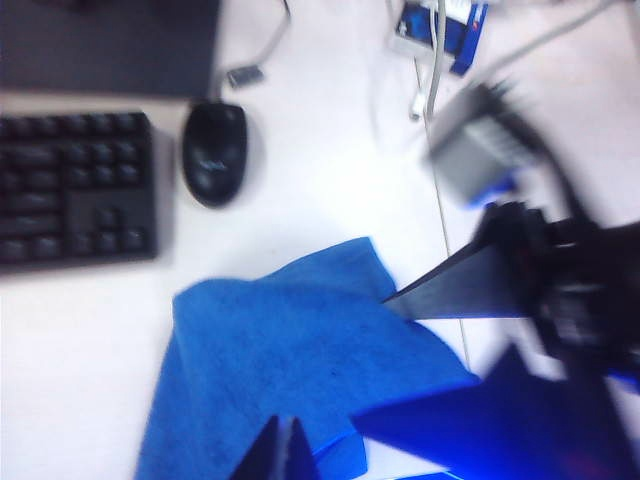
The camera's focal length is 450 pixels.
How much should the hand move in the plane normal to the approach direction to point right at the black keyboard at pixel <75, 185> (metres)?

left: 0.209 m; down: 0.068 m

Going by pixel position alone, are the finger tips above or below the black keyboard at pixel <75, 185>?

below

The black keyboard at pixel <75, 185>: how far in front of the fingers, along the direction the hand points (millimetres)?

297 mm

